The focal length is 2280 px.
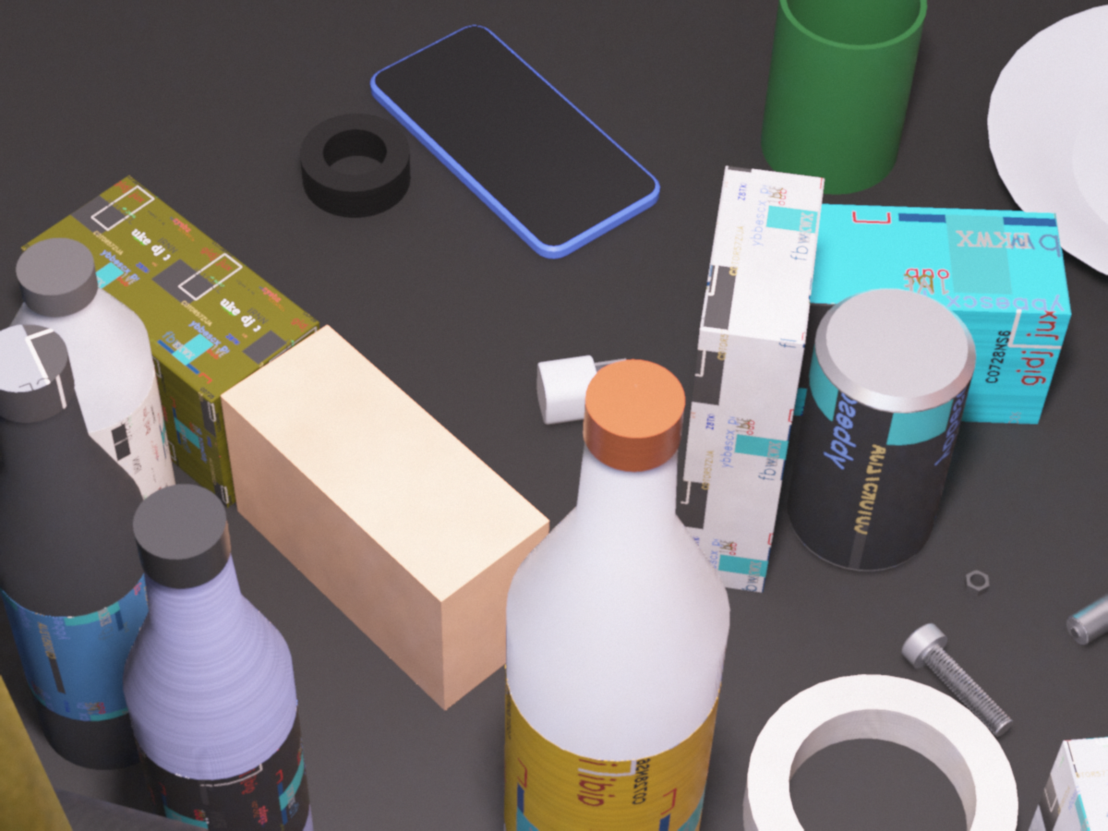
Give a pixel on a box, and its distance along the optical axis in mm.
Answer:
[749, 367], 886 mm

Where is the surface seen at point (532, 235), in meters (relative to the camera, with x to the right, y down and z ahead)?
(-0.011, -0.088, 1.122)

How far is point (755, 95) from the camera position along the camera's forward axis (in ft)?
3.93

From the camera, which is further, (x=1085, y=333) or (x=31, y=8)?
(x=31, y=8)

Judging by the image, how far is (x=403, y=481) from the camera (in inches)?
36.78

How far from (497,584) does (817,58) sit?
32.6 cm

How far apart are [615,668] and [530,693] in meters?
0.04

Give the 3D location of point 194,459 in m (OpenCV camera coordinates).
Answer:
(-0.161, 0.020, 1.018)

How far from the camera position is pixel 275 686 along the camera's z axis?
31.50 inches

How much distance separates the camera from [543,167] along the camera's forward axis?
1151 mm

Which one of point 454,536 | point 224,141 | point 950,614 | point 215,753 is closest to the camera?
point 215,753

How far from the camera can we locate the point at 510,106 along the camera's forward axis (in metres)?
1.18

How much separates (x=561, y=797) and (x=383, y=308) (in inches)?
14.09

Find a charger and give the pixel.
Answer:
[565, 387]

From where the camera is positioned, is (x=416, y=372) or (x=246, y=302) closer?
(x=246, y=302)

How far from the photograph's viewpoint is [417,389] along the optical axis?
3.513 feet

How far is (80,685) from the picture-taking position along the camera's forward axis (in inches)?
35.03

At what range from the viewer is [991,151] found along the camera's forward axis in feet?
3.86

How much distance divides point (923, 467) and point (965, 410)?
114mm
